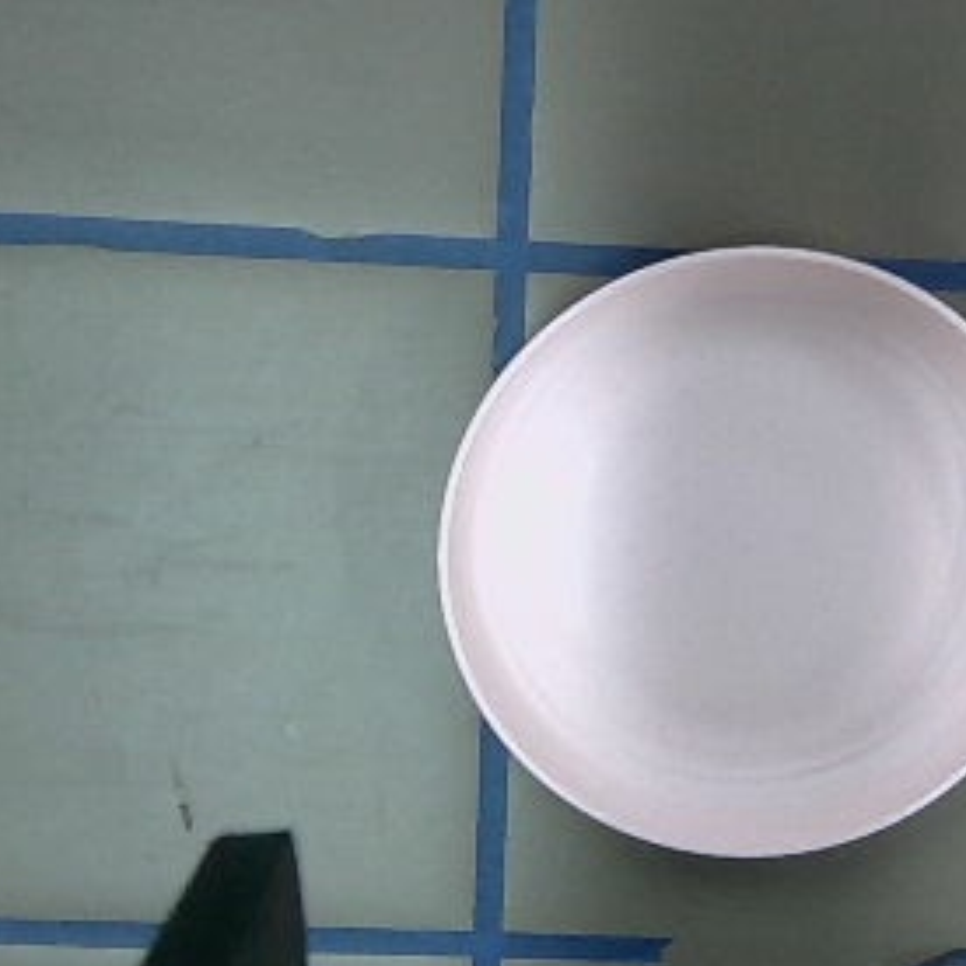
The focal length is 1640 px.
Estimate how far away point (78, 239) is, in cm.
50.5
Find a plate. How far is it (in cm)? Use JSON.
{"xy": [757, 509], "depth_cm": 53.0}
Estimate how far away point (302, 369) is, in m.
0.517
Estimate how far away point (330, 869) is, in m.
0.555
